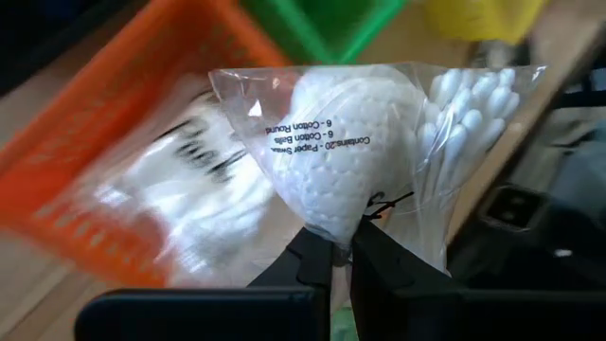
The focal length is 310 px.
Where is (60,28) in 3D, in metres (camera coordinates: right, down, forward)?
(-0.111, -0.066, 0.138)

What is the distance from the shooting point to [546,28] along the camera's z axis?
327mm

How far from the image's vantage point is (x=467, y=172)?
0.116m

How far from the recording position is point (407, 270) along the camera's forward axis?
6.4 centimetres

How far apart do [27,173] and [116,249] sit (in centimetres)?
3.9

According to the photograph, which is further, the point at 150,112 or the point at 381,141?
the point at 150,112

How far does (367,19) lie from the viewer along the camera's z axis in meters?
0.150

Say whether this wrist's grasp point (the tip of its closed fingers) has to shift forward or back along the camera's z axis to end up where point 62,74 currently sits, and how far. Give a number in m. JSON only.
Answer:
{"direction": "forward", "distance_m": 0.031}

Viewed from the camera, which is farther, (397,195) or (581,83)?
(581,83)

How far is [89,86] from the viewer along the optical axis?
10.8cm

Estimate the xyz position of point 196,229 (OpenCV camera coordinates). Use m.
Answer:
(-0.041, 0.021, 0.116)

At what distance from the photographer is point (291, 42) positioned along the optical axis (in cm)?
14.1

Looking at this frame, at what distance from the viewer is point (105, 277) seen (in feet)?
0.381

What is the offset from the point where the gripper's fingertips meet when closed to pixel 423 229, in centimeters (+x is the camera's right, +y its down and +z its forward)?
(3.4, 0.2, 0.5)

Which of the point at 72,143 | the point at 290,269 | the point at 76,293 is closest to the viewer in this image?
the point at 290,269

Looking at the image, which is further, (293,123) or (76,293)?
(76,293)

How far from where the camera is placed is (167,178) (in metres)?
0.118

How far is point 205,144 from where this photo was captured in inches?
4.92

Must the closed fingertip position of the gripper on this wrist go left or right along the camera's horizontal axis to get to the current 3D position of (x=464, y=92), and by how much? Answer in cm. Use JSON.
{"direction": "right", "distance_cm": 4.7}

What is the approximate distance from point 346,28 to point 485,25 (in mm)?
129

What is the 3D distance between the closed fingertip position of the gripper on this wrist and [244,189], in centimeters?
3.8

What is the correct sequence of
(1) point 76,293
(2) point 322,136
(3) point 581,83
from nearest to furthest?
(2) point 322,136 < (1) point 76,293 < (3) point 581,83

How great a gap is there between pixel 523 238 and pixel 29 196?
13.22 inches

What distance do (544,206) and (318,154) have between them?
283mm

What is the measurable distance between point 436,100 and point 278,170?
61mm

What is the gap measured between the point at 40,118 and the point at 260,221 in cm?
8.3

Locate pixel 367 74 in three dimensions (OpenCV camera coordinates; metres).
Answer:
(0.020, -0.031, 0.096)
